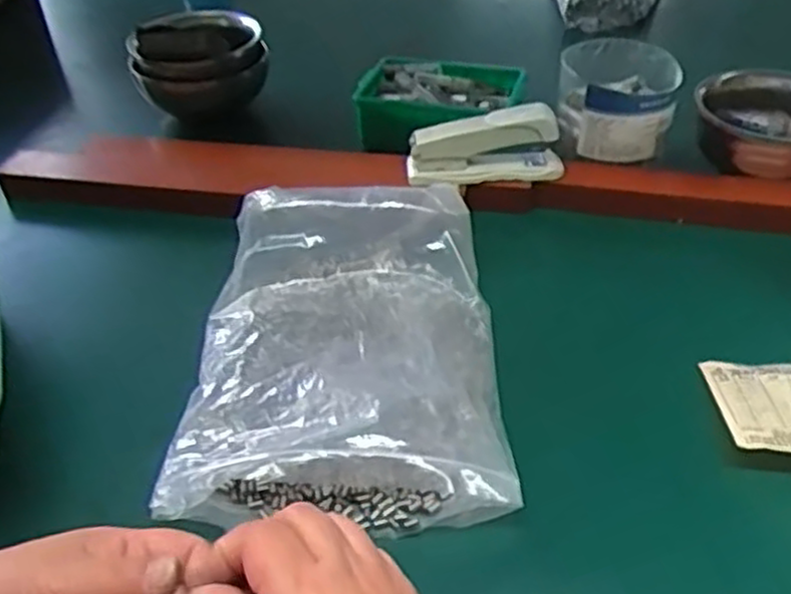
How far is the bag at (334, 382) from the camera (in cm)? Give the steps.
Edge pixels: (151, 493), (522, 493)
Real span ≈ 22.8 cm
Span in the image = 522 - 151 = 371 px
Focal length ≈ 780 px
Distance from the camera = focal length · real span / span in the image = 780 · 22.8 / 371 = 47.9 cm
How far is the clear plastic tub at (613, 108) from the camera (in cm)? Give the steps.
Edge pixels: (558, 82), (683, 81)
Real span ≈ 11.0 cm
Span in the image = √((683 - 558)² + (82 - 81)²) = 125 px
Distance from the camera = focal length · real span / span in the image = 780 · 11.0 / 125 = 68.6 cm
